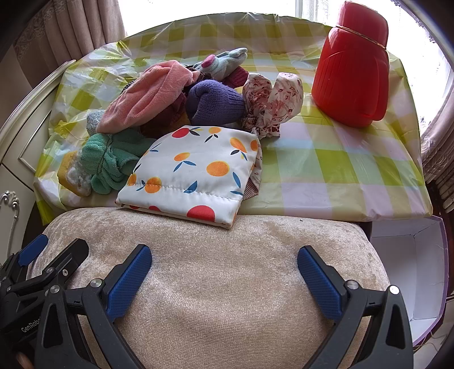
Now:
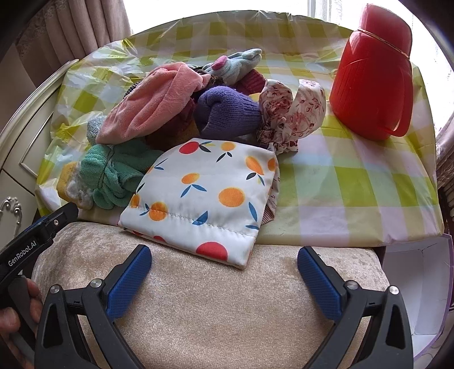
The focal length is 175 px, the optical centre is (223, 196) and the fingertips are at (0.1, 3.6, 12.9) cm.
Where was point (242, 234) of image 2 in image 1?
[228, 198]
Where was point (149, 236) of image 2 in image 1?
[144, 208]
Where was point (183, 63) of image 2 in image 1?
[176, 61]
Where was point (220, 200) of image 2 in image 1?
[208, 171]
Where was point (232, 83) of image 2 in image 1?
[220, 79]
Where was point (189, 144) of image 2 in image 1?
[180, 130]
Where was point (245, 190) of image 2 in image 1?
[230, 162]
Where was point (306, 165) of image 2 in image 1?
[288, 148]
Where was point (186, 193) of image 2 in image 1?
[178, 168]
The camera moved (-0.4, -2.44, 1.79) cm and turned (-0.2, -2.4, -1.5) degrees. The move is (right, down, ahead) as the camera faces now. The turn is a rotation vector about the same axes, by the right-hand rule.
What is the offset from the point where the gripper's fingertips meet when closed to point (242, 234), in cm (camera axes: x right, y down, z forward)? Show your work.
Same point in image 1: (228, 198)
Lens distortion: small
With the camera's turn undone = (228, 198) rotated by (0.2, 2.4, 1.5) degrees = (235, 198)
Parallax in y = 198 - 234 = -36 px
Pixels from centre = 198 - 196 = 2 px
Depth = (focal length * move down - pixels from centre * move ahead) / parallax = (175 * (-2.44) - 2 * 1.79) / (-36) = (-427 - 3.58) / (-36) = -430.58 / (-36) = 12.0 cm
Right of the camera = (x - centre x) * depth / focal length = (242 - 223) * 12.0 / 175 = 1.3 cm
Down from the camera = (y - centre y) * depth / focal length = (234 - 196) * 12.0 / 175 = 2.6 cm
From the fingertips = (right, down, depth) - fingertips = (1.3, 2.6, 12.0) - (0.1, 3.6, 12.9) = (1.2, -1.0, -0.9) cm
Between the fingers? maybe
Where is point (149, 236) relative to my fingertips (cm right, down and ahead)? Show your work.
Same point in image 1: (144, 208)
Lens distortion: too large to triangulate
Depth ~ 12.7 cm
Right of the camera ~ -5.9 cm
Down from the camera ~ 3.2 cm
From the fingertips = (right, down, depth) - fingertips = (-5.9, 3.2, 12.7) - (0.1, 3.6, 12.9) = (-6.0, -0.4, -0.2) cm
Between the fingers? no
